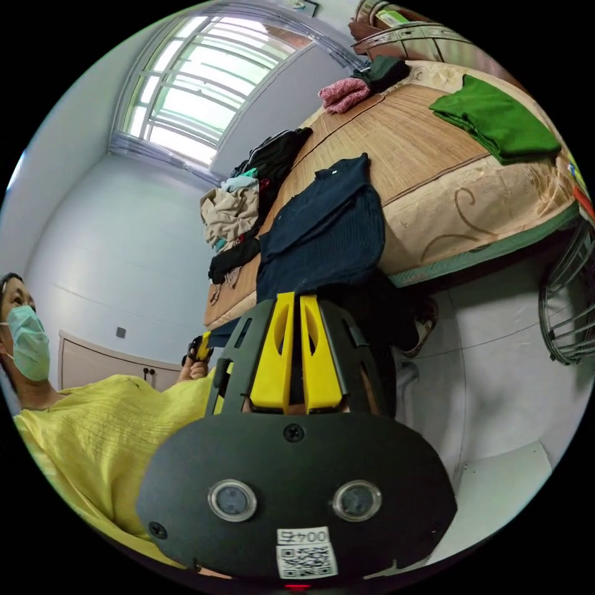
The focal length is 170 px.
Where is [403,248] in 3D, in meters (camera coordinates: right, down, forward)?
(0.230, -0.115, 0.326)

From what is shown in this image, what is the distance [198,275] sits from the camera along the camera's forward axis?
2.015m

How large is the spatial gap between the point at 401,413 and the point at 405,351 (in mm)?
245

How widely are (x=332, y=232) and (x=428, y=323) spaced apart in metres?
0.541

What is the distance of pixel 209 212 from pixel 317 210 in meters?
0.842

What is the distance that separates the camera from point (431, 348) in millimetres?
584

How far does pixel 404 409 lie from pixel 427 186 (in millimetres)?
656

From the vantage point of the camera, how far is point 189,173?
1.947m

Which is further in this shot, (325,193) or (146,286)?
(146,286)

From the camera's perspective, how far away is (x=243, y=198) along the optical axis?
0.847 m

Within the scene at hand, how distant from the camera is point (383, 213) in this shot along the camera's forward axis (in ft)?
1.035

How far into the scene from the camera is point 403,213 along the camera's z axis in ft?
0.930

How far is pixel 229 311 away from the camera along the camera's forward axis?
92.5 cm

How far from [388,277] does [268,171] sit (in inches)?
36.40

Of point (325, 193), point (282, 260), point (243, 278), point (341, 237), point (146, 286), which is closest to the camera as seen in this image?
point (341, 237)

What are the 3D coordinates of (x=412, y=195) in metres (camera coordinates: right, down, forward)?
(0.231, -0.215, 0.265)

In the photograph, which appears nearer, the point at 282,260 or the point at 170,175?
the point at 282,260

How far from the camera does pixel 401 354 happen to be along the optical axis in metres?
0.650

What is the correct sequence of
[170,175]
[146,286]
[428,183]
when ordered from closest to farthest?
[428,183]
[146,286]
[170,175]

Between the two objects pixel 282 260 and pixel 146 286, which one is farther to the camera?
pixel 146 286

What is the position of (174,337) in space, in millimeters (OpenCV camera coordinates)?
(-1404, 403, 1634)

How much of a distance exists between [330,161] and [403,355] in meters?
0.867

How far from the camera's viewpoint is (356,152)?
44.0cm
